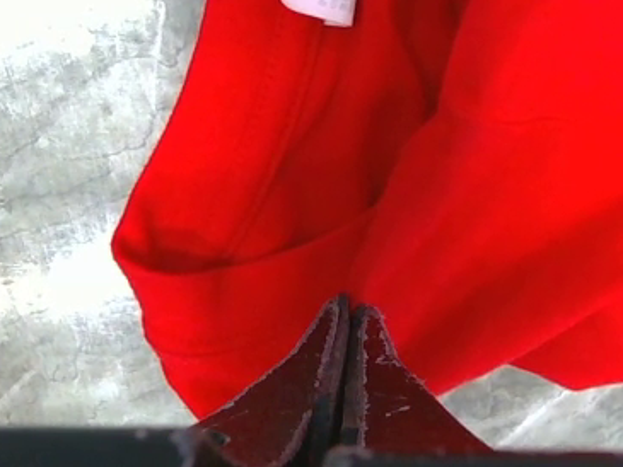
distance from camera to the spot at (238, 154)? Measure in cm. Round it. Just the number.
17
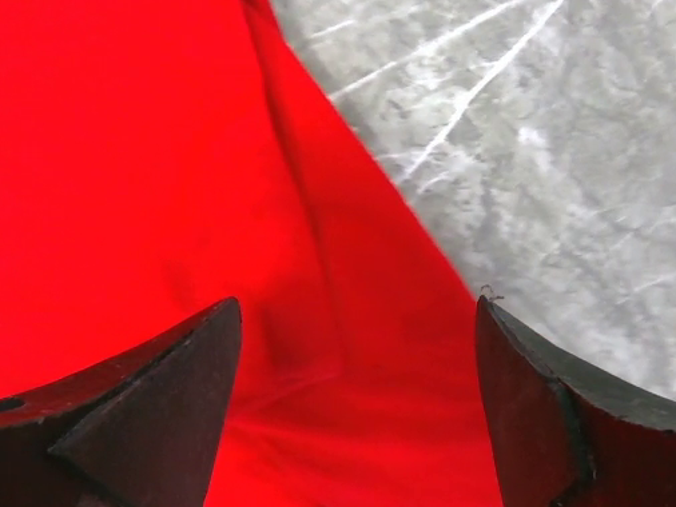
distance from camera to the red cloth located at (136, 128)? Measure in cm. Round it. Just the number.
15
